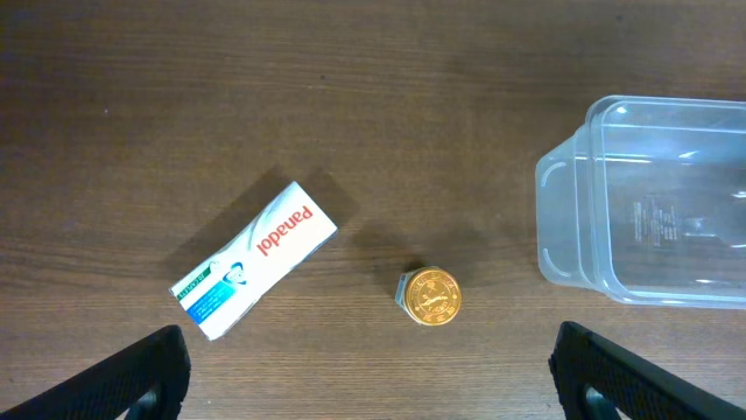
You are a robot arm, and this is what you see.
**Distance from the end of the fingers to the container near <641, 181>, please. Report lengths in m. Leave out the unit.**
0.351

**Moving forward 0.08 metres along where it's aimed, does the hand stay short of the small jar near <428, 292>?**
Yes.

**How far away does the white Panadol box near <224, 286> sit from the point where this was shot? Report lengths in m. Leave out the unit.**
0.271

**Is the tool tip left of the small jar near <428, 292>?**
Yes.

**From the jaws, how far left or right is the white Panadol box near <224, 286>? Report lengths in m. Leave out the unit. Positive means left.**
0.107

